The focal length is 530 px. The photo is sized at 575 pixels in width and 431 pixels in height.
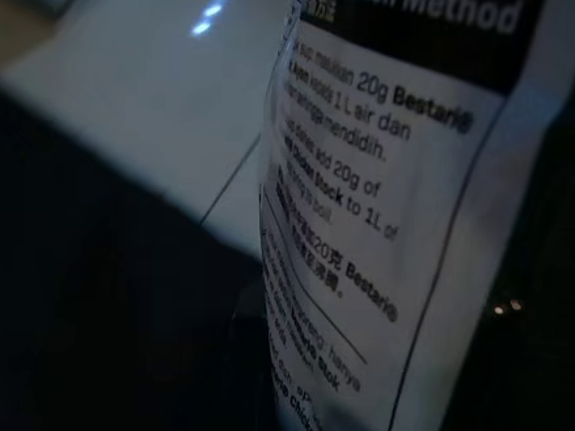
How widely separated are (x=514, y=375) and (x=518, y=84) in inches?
1.24

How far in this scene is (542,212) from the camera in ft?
0.169

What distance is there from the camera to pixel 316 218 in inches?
2.40

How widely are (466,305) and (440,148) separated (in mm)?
17

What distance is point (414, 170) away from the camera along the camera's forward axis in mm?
57

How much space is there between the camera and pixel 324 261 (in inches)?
2.35

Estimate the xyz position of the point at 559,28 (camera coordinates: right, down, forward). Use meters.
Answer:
(0.025, -0.017, 0.048)

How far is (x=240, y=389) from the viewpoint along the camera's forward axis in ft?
0.215

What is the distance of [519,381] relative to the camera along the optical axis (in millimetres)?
57

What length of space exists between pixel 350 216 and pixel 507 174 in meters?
0.018

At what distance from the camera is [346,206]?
0.060 meters

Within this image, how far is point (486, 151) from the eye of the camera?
0.172 ft

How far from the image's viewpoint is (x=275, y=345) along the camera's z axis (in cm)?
6.6

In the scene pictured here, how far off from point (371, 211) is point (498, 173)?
14 mm

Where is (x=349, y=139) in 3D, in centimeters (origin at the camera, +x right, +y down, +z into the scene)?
(0.7, -0.9, 6.0)

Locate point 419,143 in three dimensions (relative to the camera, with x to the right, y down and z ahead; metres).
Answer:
(0.014, -0.008, 0.057)

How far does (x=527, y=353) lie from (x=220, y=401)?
0.036m
